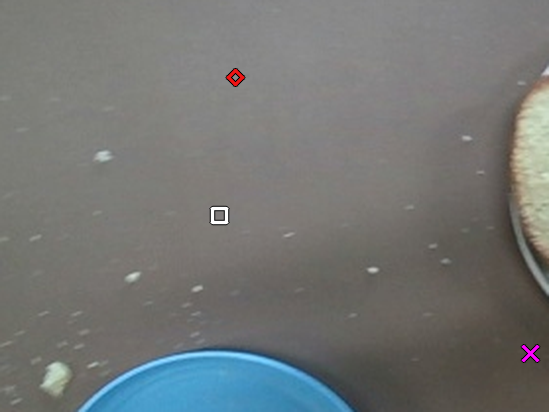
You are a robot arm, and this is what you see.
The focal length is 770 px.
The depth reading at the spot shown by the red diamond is 437 mm.
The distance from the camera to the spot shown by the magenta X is 438 mm.
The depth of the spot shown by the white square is 444 mm.
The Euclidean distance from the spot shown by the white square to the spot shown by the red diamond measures 77 mm.
